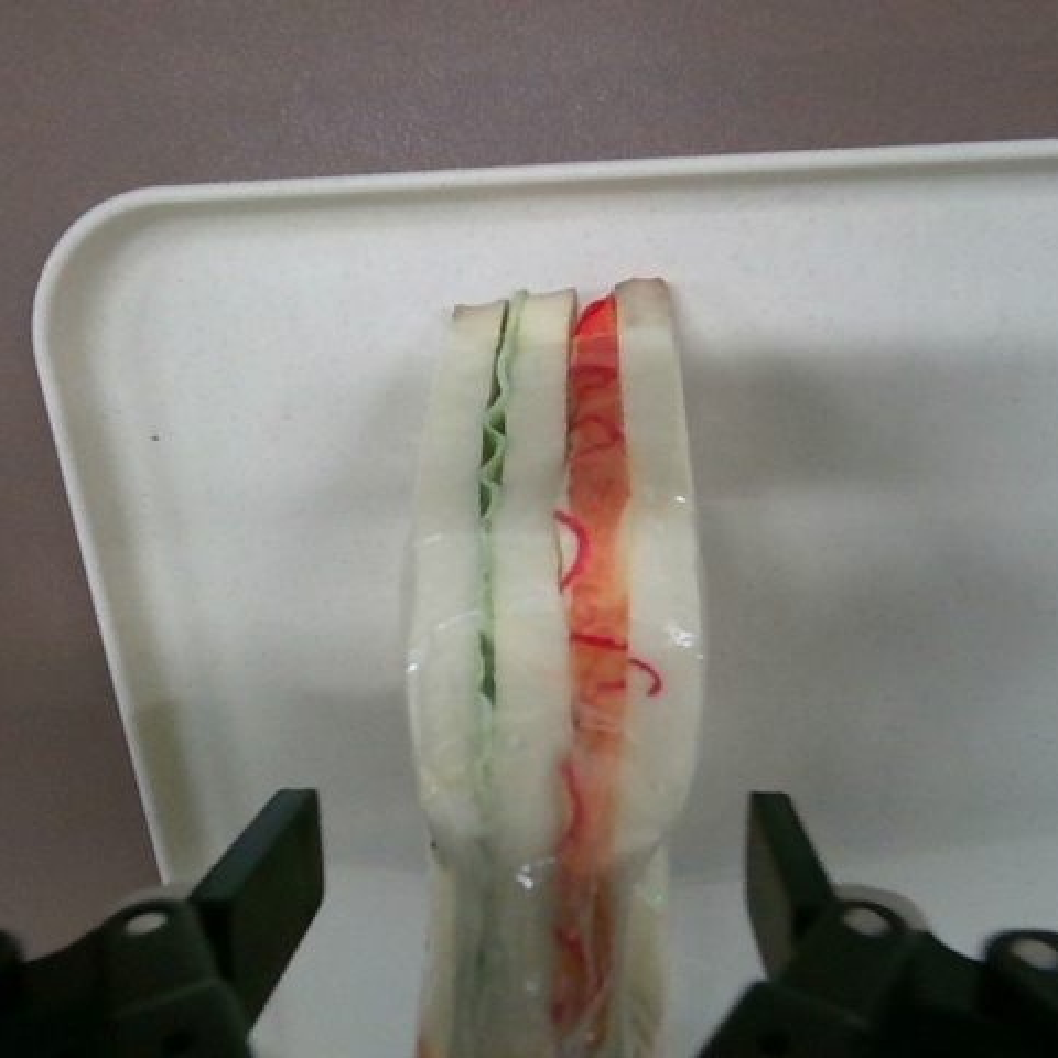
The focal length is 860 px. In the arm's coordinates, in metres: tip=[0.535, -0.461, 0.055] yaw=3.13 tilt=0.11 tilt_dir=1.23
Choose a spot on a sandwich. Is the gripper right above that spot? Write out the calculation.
Sandwich: pixel (556, 660)
Going straight down, the gripper lands at: (539, 814)
Gap right in the picture ≈ 0.006 m
Gap up in the picture ≈ 0.038 m
Picture right, in the arm's axes = (cos(yaw), sin(yaw)) = (cos(3.13), sin(3.13)) = (-1.000, 0.012)
Picture up, in the arm's axes = (-sin(yaw), cos(yaw)) = (-0.012, -1.000)
Move = gap right × picture right + gap up × picture up = 0.006 × (-1.000, 0.012) + 0.038 × (-0.012, -1.000) = (-0.006, -0.038) m
Target = tip + move = (0.535, -0.461) + (-0.006, -0.038) = (0.529, -0.499) m
Distance to move = √((-0.006)² + (-0.038)²) = 0.038 m
Lined up (within 0.02 m)? 0.038 ≥ 0.02, so no
